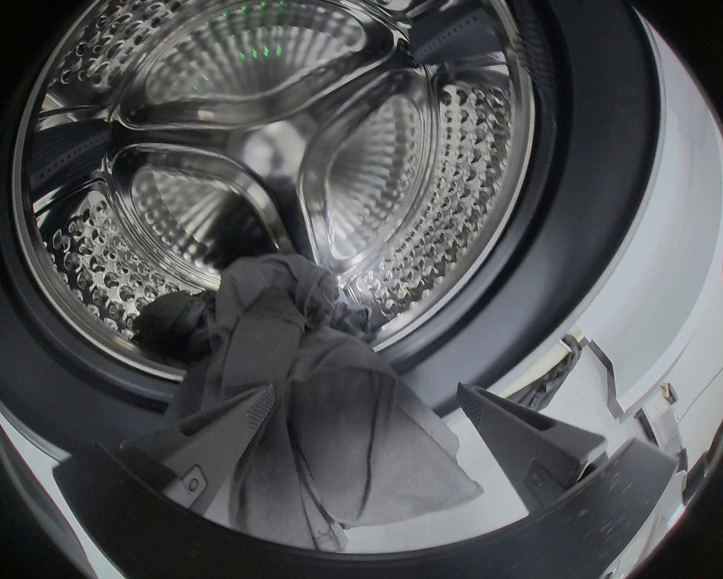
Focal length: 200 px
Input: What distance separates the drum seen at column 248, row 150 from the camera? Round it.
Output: About 18 cm.
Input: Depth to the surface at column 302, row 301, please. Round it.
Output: About 17 cm.
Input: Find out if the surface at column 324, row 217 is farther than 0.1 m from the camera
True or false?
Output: true
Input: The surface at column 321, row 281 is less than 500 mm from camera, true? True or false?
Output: true
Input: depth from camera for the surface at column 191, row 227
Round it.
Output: About 24 cm.
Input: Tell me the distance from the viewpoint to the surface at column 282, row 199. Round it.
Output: Roughly 24 cm.
